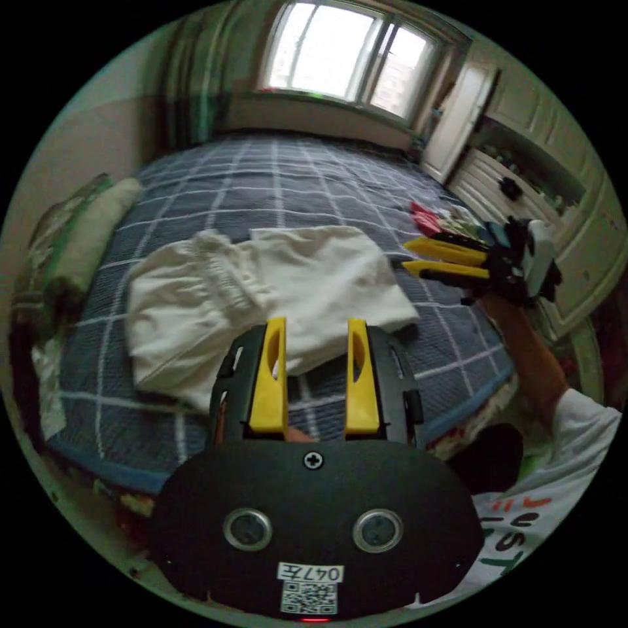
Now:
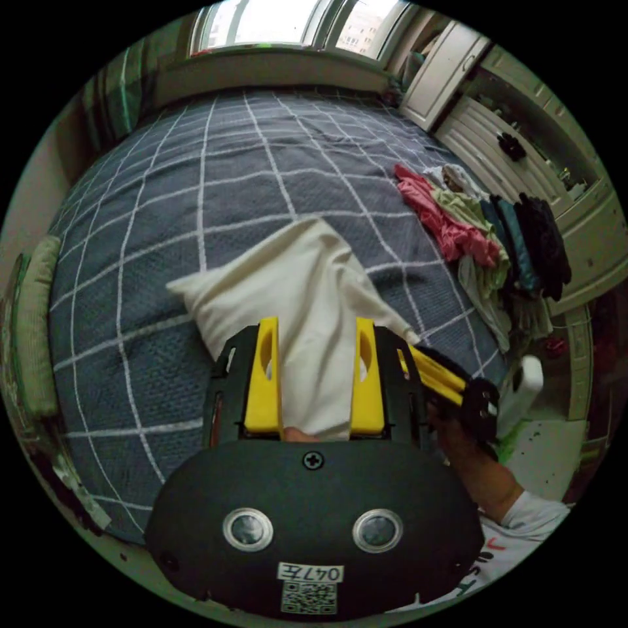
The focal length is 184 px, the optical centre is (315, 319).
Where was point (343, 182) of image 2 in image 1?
[373, 208]
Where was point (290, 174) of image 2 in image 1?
[337, 197]
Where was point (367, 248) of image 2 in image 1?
[388, 245]
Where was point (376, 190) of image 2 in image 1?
[396, 217]
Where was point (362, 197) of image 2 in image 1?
[386, 218]
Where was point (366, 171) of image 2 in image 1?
[389, 205]
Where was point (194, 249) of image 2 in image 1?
[273, 218]
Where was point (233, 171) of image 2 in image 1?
[299, 187]
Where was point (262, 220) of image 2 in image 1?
[320, 215]
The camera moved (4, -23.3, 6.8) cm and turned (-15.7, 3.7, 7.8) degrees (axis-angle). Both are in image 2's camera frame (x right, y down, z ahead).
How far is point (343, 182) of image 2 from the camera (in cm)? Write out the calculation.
In image 1: (373, 208)
Lens distortion: too large to triangulate
Depth ≈ 43.0 cm
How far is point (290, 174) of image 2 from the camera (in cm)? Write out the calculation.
In image 1: (337, 197)
Lens distortion: too large to triangulate
Depth ≈ 38.7 cm
